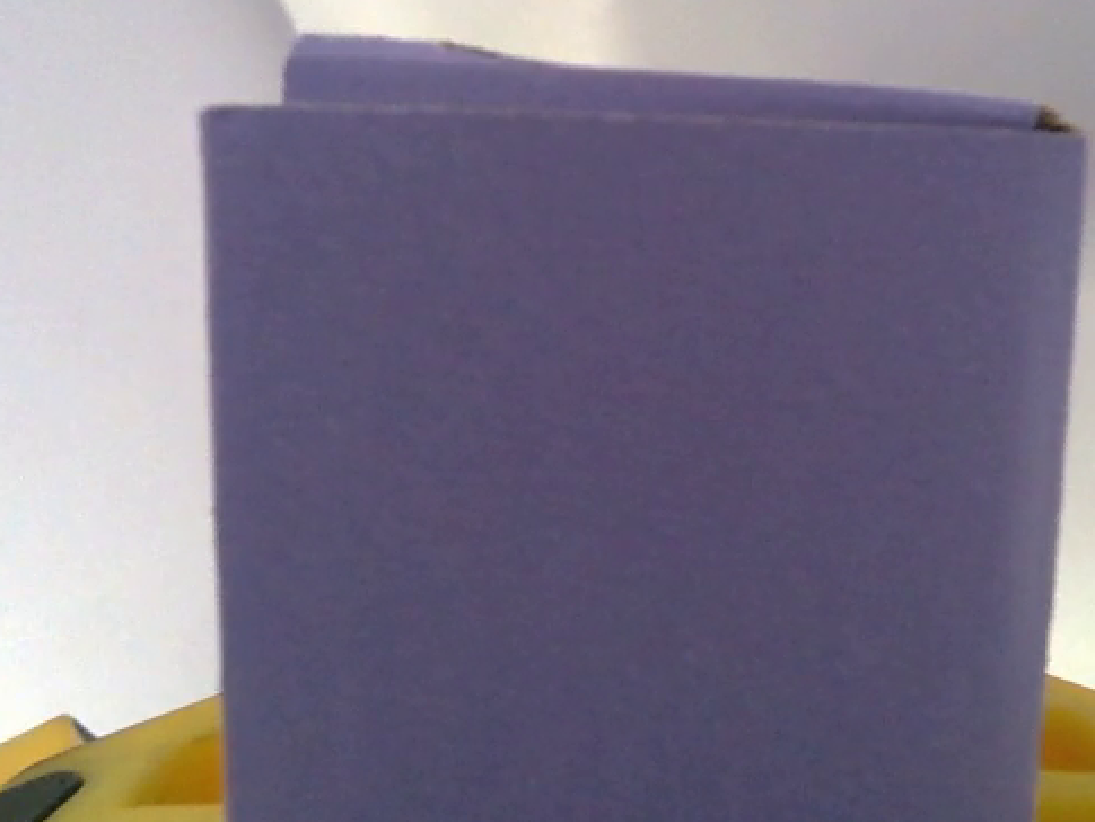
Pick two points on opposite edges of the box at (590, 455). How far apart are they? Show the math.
True size: about 4.7 cm
Edge pixels: (213, 455), (1062, 455)
Size in pixels = 1062 - 213 = 849 px
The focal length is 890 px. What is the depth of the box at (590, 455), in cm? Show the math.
Distance from the camera = focal length * true size / size in pixels = 890 * 4.7 / 849 = 4.9 cm
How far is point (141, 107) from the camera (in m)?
0.59
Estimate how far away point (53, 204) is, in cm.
56.6
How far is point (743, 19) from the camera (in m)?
0.16
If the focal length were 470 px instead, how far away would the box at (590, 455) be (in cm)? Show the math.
Distance from the camera = focal length * true size / size in pixels = 470 * 4.7 / 849 = 2.6 cm
